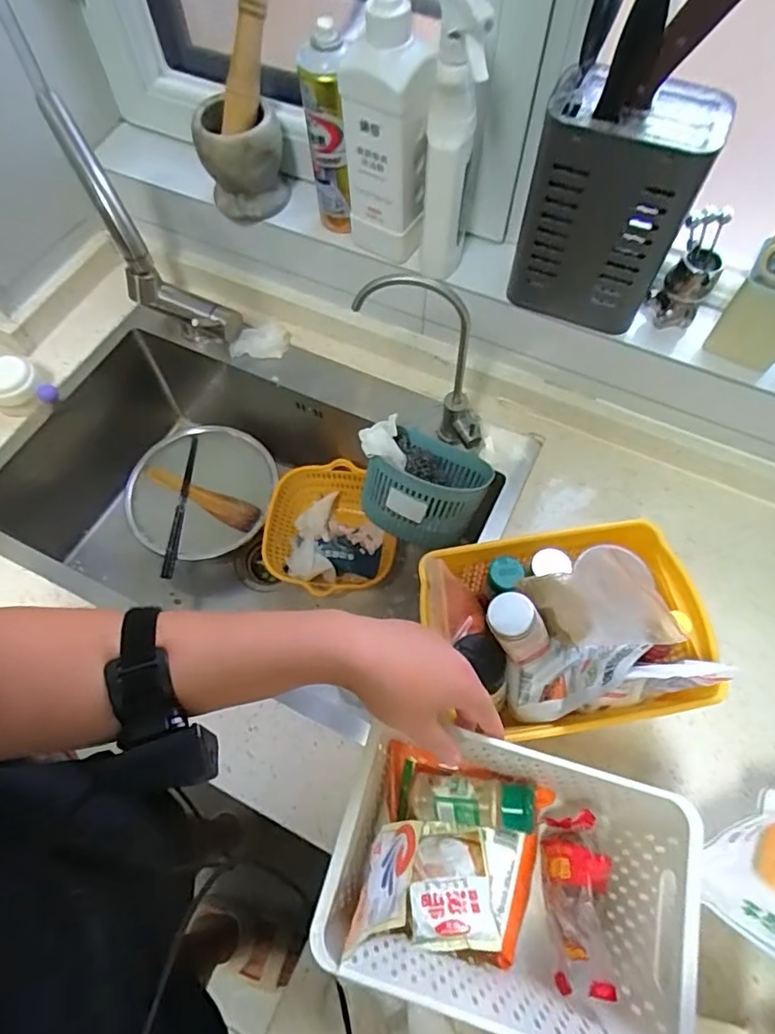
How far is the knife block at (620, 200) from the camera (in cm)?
57.0
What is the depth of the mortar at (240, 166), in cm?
71.1
